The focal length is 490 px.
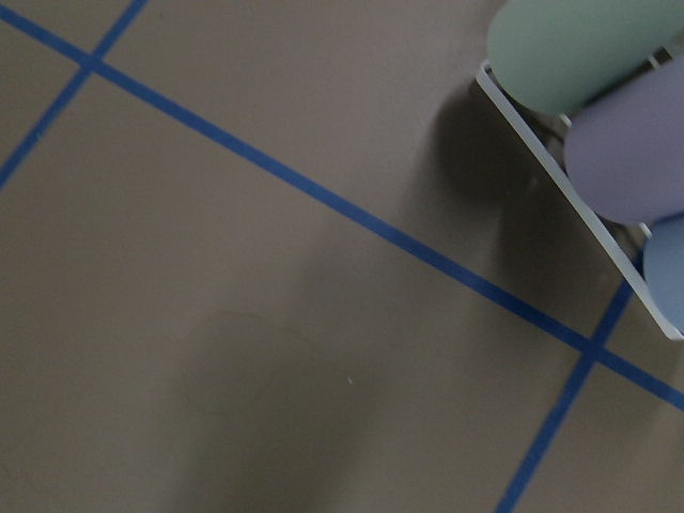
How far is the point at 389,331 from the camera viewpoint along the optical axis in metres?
0.32

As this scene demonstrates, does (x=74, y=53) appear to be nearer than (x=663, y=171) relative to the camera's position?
No

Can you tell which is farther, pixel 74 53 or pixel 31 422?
pixel 74 53

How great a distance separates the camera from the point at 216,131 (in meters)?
0.34

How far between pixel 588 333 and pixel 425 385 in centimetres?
11.2

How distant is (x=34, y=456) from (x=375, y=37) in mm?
356

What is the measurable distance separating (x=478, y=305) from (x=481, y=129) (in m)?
0.12

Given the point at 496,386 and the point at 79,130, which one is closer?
the point at 496,386

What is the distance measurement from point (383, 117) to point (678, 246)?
0.19 meters

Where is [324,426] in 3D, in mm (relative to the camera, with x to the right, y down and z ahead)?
(-11, 109, 311)

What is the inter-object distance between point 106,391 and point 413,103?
10.96 inches

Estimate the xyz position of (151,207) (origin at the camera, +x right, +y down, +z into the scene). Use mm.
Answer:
(-128, -31, 330)

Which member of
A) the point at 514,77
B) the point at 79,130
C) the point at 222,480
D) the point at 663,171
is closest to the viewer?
the point at 663,171

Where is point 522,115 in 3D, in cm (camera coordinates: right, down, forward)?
(12.3, -9.5, 33.6)

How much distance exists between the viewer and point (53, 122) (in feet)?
1.11

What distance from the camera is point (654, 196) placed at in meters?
0.24

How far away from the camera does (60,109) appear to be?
33.9 centimetres

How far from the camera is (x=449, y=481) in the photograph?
0.31 meters

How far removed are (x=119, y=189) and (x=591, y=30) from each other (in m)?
0.29

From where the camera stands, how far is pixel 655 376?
0.32 m

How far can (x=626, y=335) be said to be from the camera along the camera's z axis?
12.65 inches

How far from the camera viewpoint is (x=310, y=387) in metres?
0.32

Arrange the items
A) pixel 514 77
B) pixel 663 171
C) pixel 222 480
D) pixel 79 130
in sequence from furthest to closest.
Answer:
pixel 79 130, pixel 222 480, pixel 514 77, pixel 663 171
